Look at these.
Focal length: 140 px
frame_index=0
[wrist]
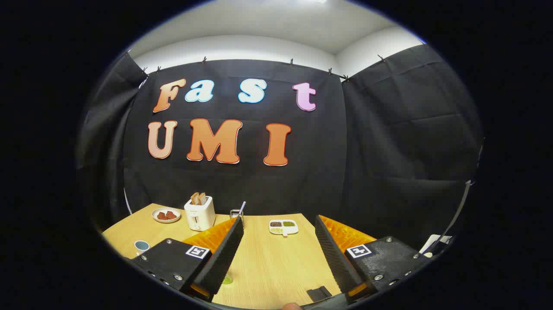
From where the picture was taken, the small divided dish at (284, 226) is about 68.6 centimeters away.
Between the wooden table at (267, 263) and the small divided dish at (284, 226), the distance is 30.2 centimeters.
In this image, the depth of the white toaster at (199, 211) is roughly 54.6 centimeters.
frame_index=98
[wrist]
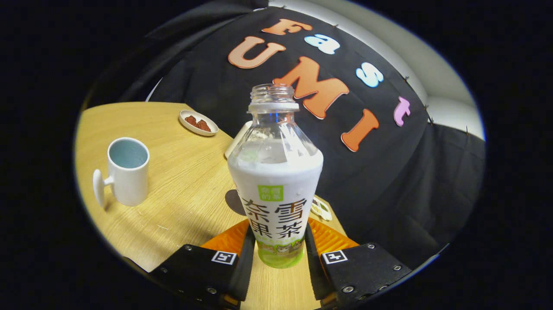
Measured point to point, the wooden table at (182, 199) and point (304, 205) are 29.6 centimeters apart.
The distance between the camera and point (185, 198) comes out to 26.0 centimeters.
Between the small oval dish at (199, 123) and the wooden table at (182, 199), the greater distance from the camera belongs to the small oval dish.
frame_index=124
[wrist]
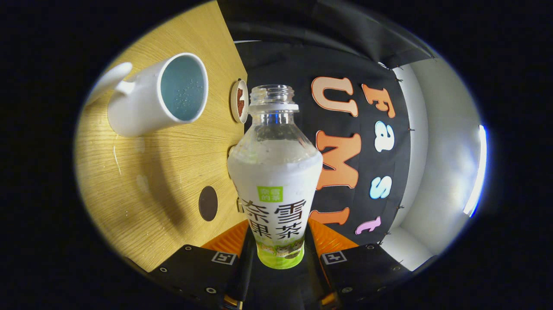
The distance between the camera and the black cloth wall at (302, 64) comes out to 72.3 centimeters.
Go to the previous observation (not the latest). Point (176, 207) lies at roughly 22.0 centimeters from the camera.
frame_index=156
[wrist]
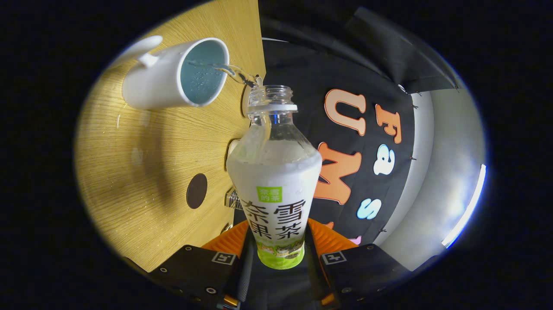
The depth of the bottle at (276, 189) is 7.2 centimeters.
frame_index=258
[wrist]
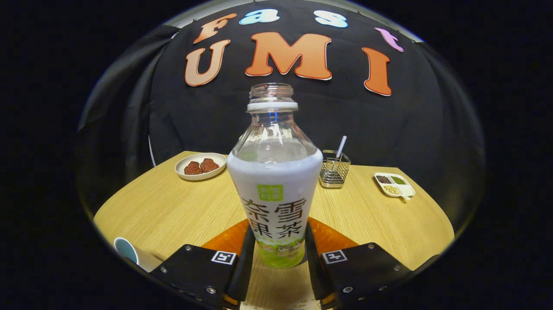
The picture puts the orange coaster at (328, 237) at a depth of 9.9 centimeters.
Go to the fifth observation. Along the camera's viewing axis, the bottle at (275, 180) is 7.0 centimeters out.
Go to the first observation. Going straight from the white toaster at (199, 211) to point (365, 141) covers 114.1 centimeters.
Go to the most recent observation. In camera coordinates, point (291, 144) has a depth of 7.6 centimeters.
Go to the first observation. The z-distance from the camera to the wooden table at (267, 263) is 39.4 centimeters.
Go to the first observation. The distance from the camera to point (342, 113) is 104.5 centimeters.
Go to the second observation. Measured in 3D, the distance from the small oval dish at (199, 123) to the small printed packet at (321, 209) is 76.0 centimeters.
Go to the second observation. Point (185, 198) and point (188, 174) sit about 9.6 centimeters from each other.
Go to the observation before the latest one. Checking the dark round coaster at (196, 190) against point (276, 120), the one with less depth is point (276, 120).
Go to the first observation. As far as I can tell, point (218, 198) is 83.2 centimeters from the camera.
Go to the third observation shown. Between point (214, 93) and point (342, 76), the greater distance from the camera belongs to point (342, 76).
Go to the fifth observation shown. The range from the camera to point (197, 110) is 61.1 centimeters.
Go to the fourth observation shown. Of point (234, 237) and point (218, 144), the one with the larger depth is point (218, 144).
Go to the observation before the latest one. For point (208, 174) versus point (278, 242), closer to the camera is point (278, 242).
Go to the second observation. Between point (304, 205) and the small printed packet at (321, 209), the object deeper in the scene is the small printed packet at (321, 209).
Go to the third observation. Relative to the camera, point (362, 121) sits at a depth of 78.2 centimeters.
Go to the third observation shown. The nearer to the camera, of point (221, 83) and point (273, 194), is point (273, 194).
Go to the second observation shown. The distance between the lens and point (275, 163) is 7.0 centimeters.
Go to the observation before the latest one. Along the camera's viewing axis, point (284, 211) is 8.2 centimeters out.
